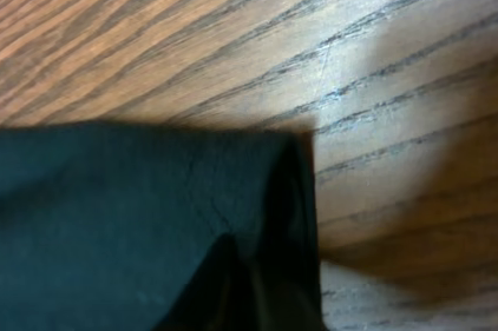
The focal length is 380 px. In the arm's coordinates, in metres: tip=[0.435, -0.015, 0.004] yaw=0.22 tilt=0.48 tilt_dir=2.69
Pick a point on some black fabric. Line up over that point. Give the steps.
Black fabric: pixel (46, 229)
Spot straight below the gripper: (257, 237)
Offset right in the image ≈ -0.083 m
Offset up in the image ≈ -0.013 m (measured in the arm's xy plane; from this camera angle, the point appears above the landing spot)
Image right, in the arm's axes = (cos(yaw), sin(yaw)) = (cos(0.22), sin(0.22)) = (0.976, 0.218)
Image up, in the arm's axes = (-sin(yaw), cos(yaw)) = (-0.218, 0.976)
Move = offset right × image right + offset up × image up = -0.083 × (0.976, 0.218) + (-0.013) × (-0.218, 0.976) = (-0.078, -0.031) m
New position = tip + move = (0.435, -0.015) + (-0.078, -0.031) = (0.357, -0.046) m
Length of the move = √((-0.078)² + (-0.031)²) = 0.084 m
Lined up before the move (within 0.02 m)? 0.084 ≥ 0.02, so no
